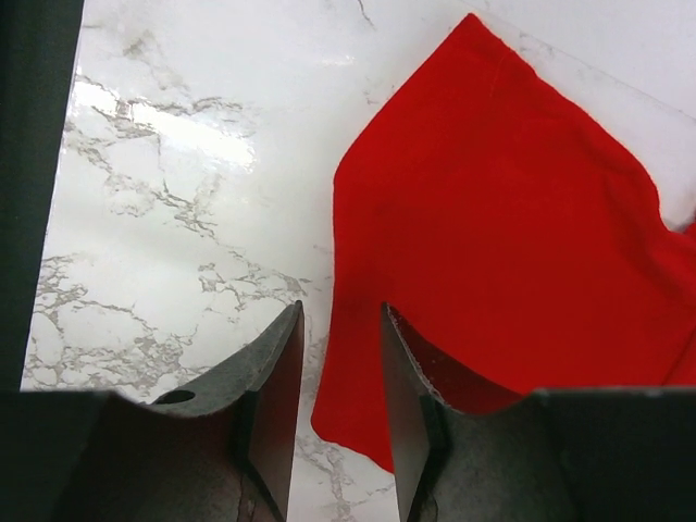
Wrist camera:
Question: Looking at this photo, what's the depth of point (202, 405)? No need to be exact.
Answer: 72 mm

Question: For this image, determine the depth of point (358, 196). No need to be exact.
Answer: 152 mm

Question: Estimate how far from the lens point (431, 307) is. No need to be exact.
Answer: 171 mm

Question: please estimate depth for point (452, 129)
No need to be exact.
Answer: 146 mm

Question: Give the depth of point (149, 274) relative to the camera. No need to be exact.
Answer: 162 mm

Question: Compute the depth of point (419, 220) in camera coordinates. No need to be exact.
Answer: 157 mm

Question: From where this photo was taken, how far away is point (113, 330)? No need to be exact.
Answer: 169 mm

